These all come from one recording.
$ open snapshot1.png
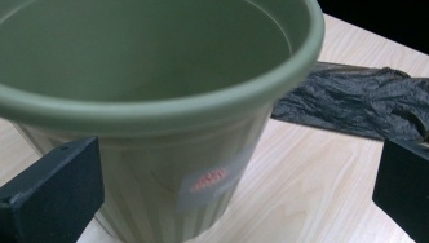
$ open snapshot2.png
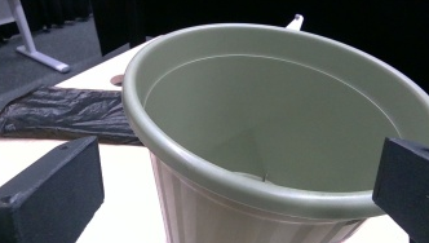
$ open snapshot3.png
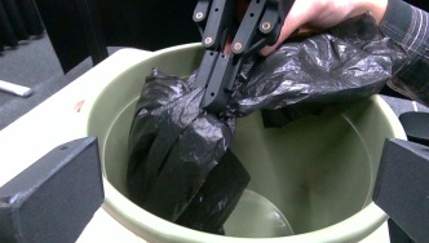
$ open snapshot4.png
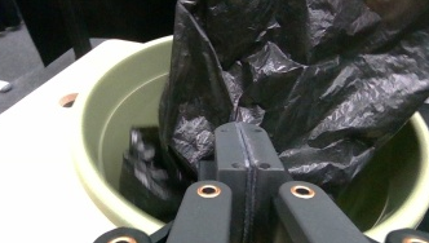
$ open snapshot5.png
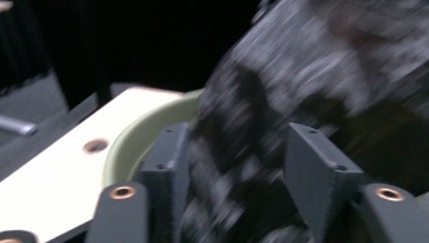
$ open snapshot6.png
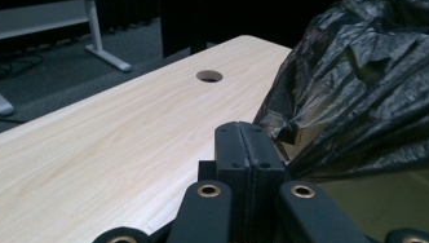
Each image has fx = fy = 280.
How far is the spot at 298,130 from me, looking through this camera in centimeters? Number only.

12.4

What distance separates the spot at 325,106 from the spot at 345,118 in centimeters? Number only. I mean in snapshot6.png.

1.5

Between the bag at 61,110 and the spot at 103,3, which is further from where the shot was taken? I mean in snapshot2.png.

spot at 103,3

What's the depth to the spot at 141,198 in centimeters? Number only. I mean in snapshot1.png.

17.6

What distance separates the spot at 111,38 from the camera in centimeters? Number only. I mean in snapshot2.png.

162.3

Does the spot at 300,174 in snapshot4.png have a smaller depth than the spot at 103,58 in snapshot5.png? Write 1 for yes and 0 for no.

1

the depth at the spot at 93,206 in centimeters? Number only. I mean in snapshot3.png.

8.7

